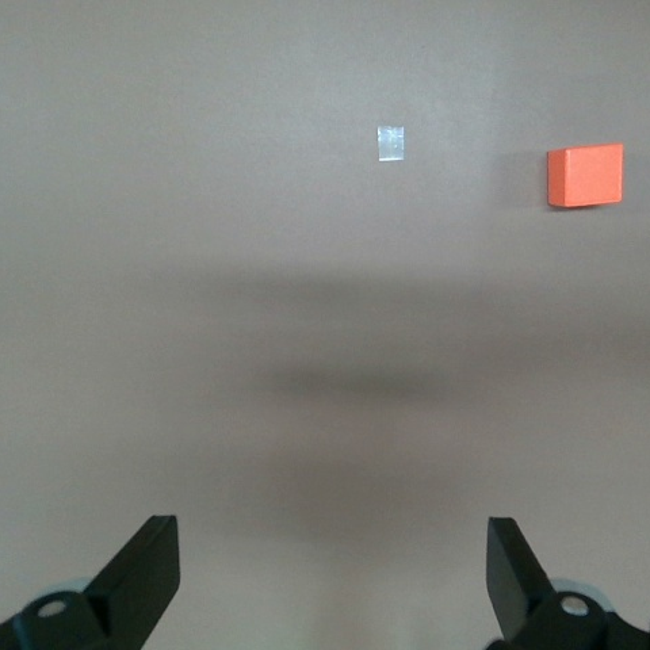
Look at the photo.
Prompt: How far across, left or right, is the orange-red cube at (587,178) from the jaws?
Response: right 7.9 in

Prompt: If we only count the gripper's forward direction, how far is the orange-red cube at (587,178) from the fingertips?
Response: 12.0 in

